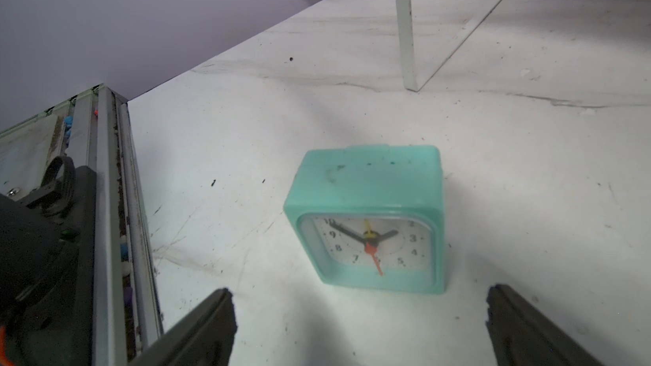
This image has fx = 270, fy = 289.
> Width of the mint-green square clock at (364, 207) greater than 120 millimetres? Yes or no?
No.
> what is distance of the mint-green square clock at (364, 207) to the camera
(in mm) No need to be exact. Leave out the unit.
92
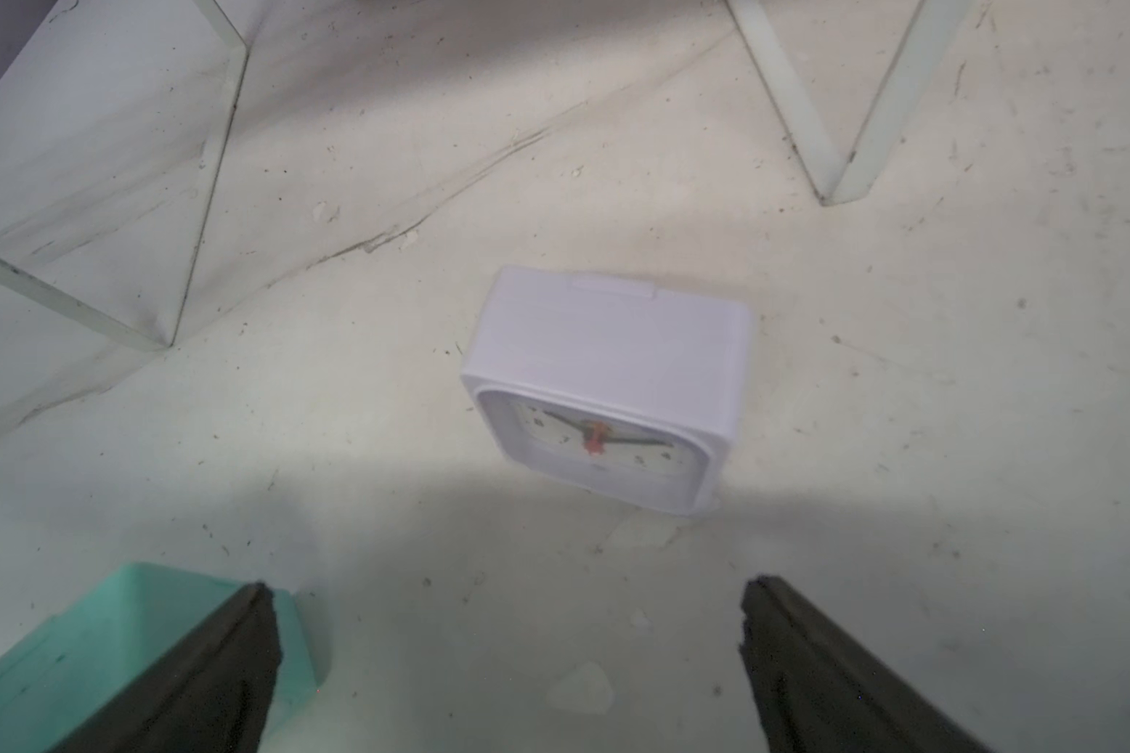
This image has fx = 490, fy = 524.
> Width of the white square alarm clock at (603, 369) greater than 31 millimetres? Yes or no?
Yes.
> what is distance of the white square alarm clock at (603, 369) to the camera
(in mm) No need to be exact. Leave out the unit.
104
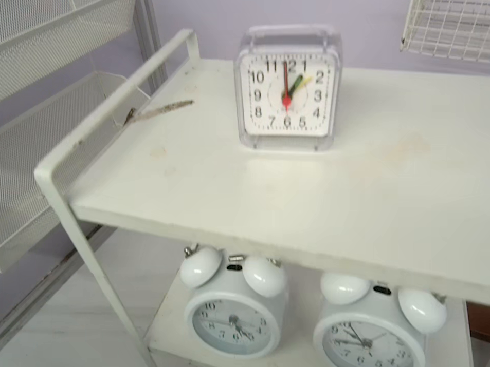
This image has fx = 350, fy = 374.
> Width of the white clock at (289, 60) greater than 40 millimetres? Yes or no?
Yes.
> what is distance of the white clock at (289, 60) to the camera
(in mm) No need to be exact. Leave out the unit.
190
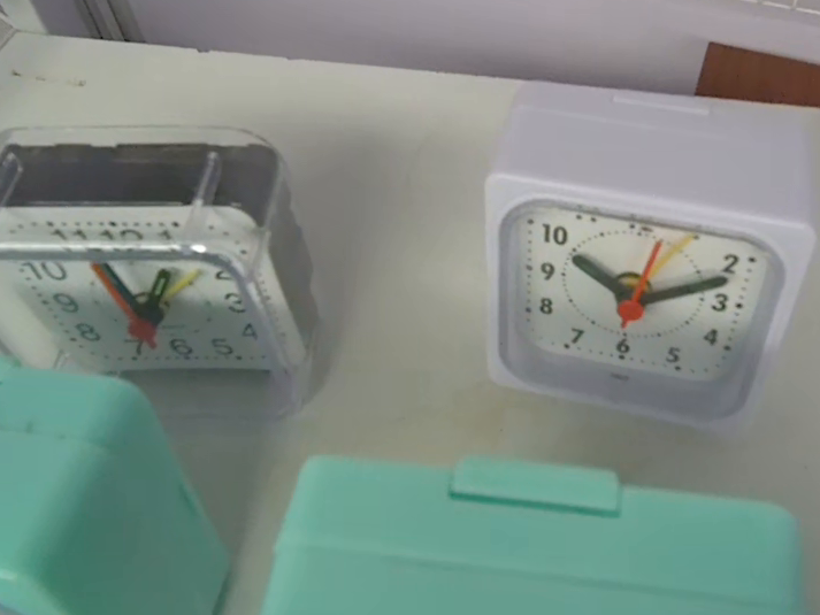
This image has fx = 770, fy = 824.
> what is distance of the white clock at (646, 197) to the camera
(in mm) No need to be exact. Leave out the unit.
137
